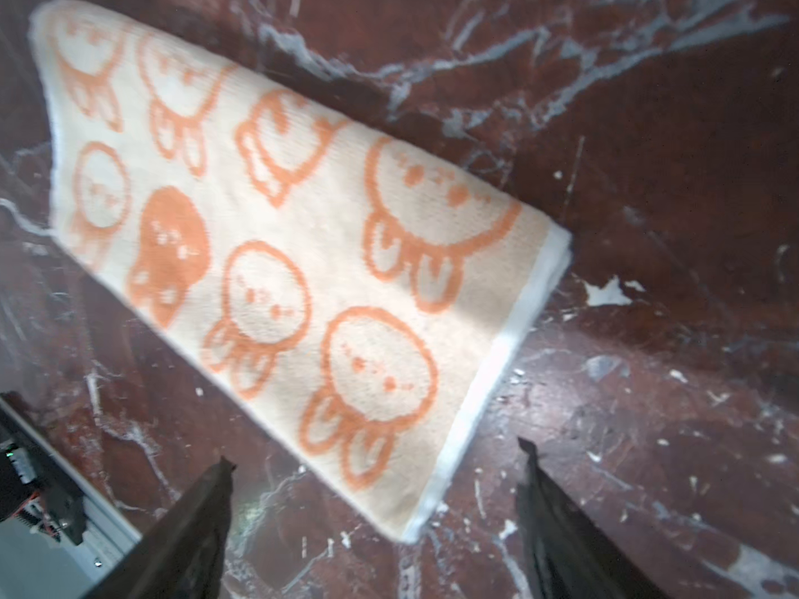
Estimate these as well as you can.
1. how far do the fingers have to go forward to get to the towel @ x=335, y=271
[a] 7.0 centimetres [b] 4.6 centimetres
a
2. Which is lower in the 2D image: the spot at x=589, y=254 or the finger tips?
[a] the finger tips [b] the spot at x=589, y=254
a
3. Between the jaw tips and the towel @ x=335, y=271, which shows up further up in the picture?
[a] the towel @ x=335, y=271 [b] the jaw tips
a
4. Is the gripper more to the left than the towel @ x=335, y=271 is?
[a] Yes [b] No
b
